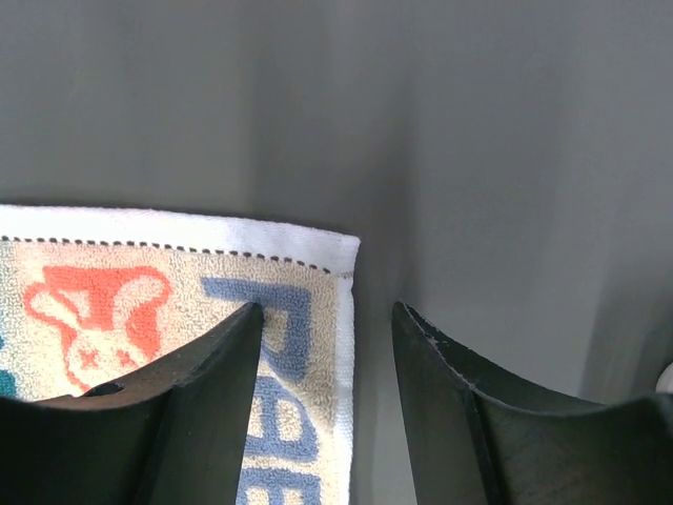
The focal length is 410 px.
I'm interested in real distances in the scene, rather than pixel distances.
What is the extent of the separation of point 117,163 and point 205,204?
0.03m

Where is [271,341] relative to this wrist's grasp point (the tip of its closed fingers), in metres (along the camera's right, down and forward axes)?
(-0.021, 0.012, 0.008)

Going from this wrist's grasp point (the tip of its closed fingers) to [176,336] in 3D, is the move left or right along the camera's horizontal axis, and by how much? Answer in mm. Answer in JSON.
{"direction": "left", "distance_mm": 57}

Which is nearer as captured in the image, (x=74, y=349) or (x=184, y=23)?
(x=184, y=23)

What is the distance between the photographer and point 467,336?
0.501ft

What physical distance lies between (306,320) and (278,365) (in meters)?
0.02

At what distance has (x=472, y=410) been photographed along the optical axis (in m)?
0.07

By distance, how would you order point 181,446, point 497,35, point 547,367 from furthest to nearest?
point 547,367
point 497,35
point 181,446

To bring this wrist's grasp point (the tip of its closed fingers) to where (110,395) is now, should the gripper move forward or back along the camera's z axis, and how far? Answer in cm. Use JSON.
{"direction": "back", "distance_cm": 7.9}

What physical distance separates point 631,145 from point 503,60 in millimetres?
51

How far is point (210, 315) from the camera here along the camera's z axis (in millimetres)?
155

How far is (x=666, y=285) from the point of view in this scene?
0.14 metres

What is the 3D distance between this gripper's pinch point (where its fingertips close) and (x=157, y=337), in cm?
6.6

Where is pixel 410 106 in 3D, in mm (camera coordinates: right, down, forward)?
(24, -48, 134)

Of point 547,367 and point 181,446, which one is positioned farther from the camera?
point 547,367

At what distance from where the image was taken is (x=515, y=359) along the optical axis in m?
0.15

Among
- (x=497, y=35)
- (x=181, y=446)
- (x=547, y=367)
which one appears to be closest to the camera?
(x=181, y=446)

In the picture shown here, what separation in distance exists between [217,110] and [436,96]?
72 millimetres

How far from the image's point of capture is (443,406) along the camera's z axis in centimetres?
8.3

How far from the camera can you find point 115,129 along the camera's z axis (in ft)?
0.46

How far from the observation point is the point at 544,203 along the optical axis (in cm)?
13.9

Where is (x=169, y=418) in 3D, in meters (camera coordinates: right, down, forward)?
(-0.027, 0.026, 0.065)

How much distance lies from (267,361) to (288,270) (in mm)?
37

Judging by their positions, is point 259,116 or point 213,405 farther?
point 259,116

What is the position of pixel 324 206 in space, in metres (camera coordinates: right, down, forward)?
(-0.004, -0.017, 0.143)

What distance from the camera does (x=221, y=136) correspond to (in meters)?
0.14

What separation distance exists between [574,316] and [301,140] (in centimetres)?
11.6
